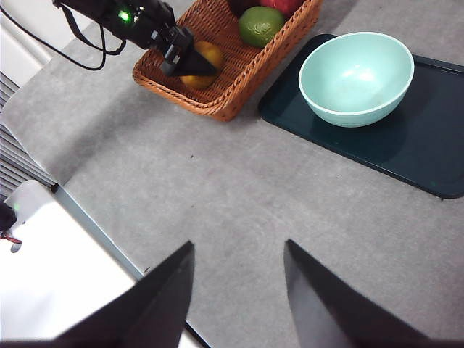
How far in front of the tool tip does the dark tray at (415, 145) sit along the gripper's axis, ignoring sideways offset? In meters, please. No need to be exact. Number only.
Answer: 0.24
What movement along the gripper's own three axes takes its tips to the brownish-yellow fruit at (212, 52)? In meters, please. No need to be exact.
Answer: left: 0.04, up: 0.06, forward: 0.39
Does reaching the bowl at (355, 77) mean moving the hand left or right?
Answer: right
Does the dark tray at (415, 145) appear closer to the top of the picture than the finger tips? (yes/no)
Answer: yes
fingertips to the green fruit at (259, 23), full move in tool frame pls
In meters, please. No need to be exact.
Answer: right: 0.03, up: 0.10, forward: 0.40
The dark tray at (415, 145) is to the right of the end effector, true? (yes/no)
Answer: yes
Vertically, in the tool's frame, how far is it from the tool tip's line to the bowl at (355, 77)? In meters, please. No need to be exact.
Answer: up: 0.03
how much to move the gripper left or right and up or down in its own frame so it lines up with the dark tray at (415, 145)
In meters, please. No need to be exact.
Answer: right: 0.19, down: 0.03
